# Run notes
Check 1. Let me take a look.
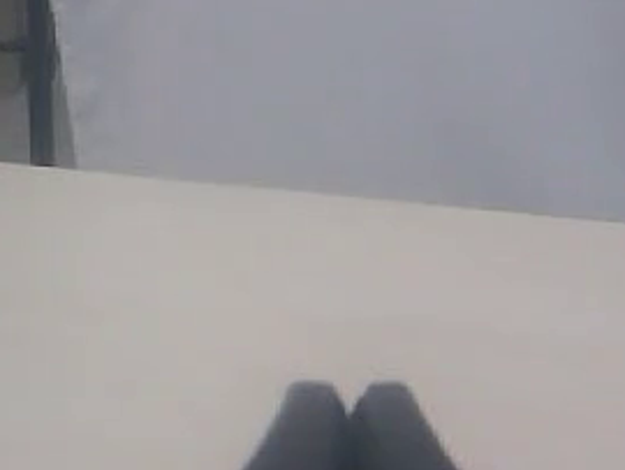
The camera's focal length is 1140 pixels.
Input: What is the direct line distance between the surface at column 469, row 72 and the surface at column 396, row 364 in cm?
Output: 37.5
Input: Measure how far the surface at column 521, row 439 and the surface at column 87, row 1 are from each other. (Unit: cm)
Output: 55.3
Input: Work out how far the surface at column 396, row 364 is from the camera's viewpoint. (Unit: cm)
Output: 51.7
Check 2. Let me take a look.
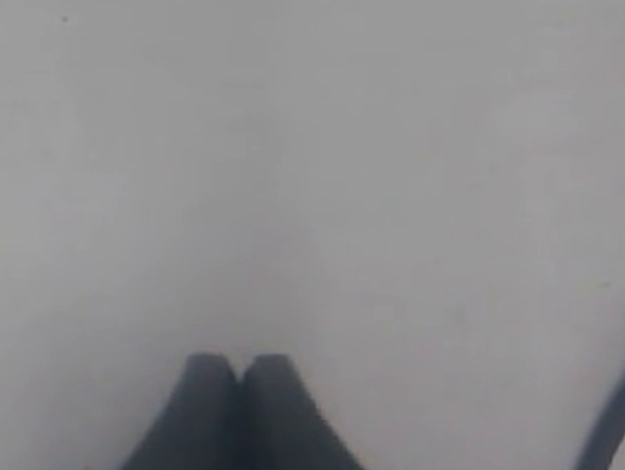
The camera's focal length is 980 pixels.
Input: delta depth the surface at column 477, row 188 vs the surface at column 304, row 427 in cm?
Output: 17.4
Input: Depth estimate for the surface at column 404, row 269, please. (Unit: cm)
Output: 27.0
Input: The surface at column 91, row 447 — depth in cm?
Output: 24.9
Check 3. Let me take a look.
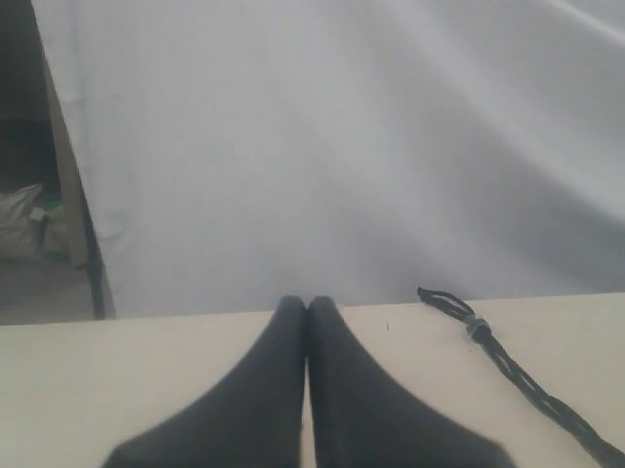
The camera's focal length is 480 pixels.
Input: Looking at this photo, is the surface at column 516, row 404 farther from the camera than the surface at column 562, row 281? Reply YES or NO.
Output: NO
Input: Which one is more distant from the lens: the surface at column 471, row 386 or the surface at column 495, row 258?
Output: surface at column 495, row 258
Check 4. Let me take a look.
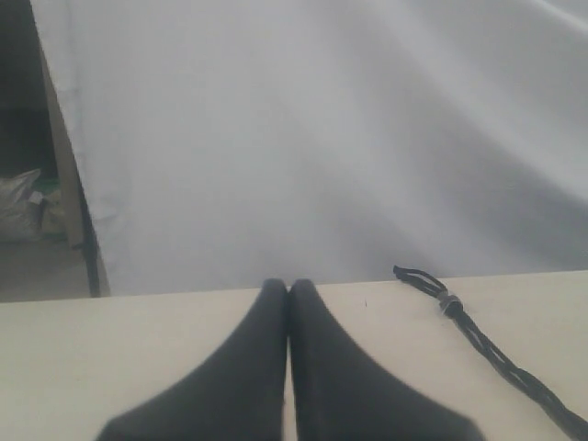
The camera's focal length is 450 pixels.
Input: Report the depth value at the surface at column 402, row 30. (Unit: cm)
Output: 74.5
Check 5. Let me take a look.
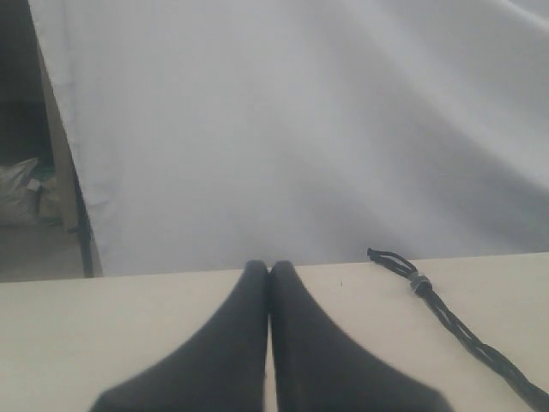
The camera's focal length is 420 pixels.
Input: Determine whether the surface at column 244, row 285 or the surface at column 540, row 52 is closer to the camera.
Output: surface at column 244, row 285
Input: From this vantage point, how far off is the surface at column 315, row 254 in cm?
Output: 87.6
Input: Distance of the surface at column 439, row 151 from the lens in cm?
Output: 82.0
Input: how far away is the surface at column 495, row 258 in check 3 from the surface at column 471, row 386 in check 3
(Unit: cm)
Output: 39.5
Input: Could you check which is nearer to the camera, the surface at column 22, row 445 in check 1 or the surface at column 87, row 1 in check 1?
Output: surface at column 22, row 445 in check 1
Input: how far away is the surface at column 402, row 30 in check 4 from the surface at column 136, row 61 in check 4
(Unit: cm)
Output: 43.6
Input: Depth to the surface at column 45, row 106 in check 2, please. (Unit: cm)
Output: 25.9
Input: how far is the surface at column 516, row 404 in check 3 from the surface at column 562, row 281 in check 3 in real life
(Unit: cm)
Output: 47.4
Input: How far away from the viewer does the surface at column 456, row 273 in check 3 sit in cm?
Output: 87.4
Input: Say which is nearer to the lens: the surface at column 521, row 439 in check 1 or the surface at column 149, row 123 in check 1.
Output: surface at column 521, row 439 in check 1
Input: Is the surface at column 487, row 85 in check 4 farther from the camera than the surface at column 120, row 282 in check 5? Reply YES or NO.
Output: YES
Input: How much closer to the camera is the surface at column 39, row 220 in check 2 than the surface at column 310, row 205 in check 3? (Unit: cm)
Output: 56.4
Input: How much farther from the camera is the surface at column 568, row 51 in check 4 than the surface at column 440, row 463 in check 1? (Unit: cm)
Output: 67.5
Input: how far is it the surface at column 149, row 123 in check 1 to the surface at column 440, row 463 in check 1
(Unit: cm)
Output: 83.4
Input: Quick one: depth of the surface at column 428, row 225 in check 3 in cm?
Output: 84.1
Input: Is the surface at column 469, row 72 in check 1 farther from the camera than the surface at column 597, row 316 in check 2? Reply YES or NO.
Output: YES
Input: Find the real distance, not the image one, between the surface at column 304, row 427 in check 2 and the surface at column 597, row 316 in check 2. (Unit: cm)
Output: 19.1
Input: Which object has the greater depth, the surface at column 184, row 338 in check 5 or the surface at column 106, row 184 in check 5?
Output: surface at column 106, row 184 in check 5
